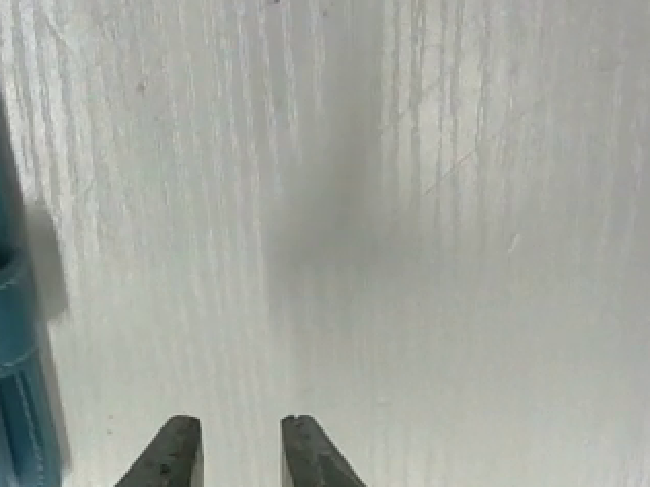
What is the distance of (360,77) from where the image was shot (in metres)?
0.164

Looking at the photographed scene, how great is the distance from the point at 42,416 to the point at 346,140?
8.6cm

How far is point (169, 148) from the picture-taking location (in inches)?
6.60

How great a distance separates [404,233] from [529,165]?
0.086ft

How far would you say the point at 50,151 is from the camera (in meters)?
0.167

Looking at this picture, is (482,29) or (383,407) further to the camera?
(383,407)

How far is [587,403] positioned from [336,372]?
55 millimetres

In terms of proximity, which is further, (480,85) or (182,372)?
(182,372)

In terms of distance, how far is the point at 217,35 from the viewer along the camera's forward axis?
160 mm

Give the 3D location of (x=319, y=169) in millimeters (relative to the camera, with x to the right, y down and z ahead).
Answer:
(-1, -14, 171)

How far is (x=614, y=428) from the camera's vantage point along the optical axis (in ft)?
0.646

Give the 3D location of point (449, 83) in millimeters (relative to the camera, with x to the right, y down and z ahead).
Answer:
(22, -28, 165)

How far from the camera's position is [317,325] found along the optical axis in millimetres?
184

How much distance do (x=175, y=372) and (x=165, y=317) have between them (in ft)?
0.044

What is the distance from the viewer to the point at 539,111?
0.168 meters

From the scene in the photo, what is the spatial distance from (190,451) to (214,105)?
68 millimetres

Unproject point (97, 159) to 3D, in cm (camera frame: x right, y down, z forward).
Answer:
(-4.3, -1.6, 16.8)

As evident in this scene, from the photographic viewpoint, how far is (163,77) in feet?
0.533

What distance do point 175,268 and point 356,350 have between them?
42mm

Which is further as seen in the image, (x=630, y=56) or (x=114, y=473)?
(x=114, y=473)

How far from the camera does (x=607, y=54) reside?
0.539 ft
